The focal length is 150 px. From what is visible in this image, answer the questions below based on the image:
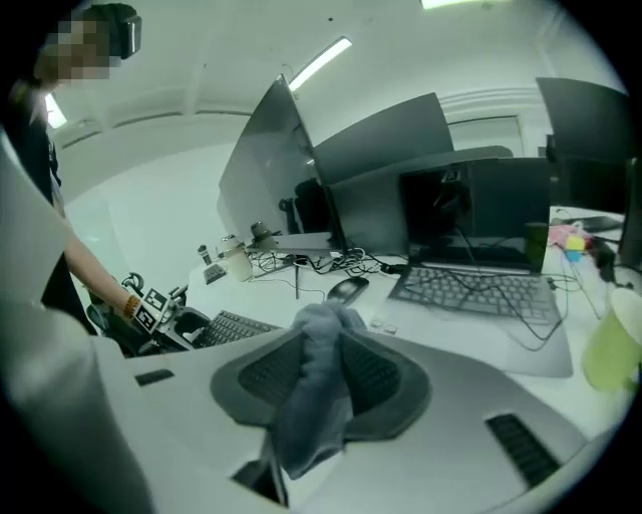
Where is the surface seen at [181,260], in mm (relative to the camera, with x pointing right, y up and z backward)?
(-2040, -97, -1722)

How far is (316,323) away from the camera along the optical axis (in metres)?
0.11

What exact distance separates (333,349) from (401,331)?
15.7 cm

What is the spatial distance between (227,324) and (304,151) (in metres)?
0.42

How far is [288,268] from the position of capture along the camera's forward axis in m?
0.61

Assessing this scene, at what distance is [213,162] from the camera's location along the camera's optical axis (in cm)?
197.6

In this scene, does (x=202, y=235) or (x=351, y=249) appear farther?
(x=202, y=235)

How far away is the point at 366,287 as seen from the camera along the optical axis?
341 millimetres

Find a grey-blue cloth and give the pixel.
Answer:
(319,403)

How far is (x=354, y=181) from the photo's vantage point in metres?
0.39

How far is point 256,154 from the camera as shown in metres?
0.31

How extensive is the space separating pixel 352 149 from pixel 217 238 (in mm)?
2385

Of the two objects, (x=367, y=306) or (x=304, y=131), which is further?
(x=367, y=306)

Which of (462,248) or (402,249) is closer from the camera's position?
(462,248)

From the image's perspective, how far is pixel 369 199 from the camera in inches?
15.22

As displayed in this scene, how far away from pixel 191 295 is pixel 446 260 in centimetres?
112.8

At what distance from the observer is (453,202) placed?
0.24 metres

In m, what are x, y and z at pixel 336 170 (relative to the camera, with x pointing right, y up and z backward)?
(0.063, 0.360, -0.600)
